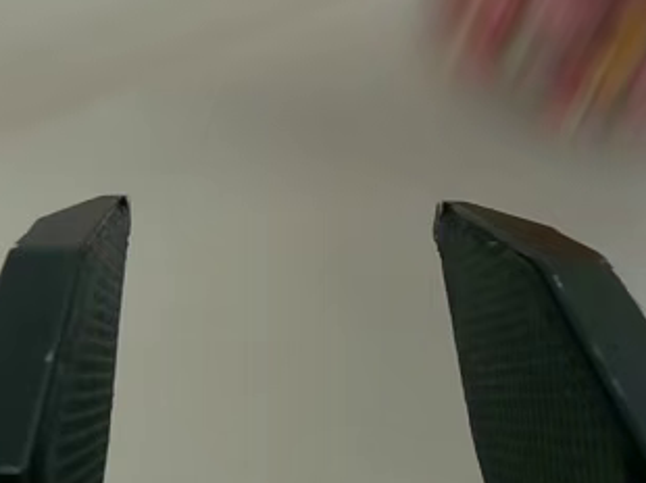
- farther item, the point at column 549, row 36 vs the point at column 497, row 359: the point at column 549, row 36
- the point at column 588, row 46 range from camera: 0.282m
- distance from the point at column 588, row 46 to the point at column 619, row 107: 0.023m
- the point at column 463, row 213 depth value: 0.099m
- the point at column 492, row 327 depth: 0.089m
- 3D dist the point at column 463, row 213 to the point at column 497, row 359: 0.019m
- the point at column 619, row 107 camera depth: 0.287m
- depth of the point at column 76, row 227: 0.080m
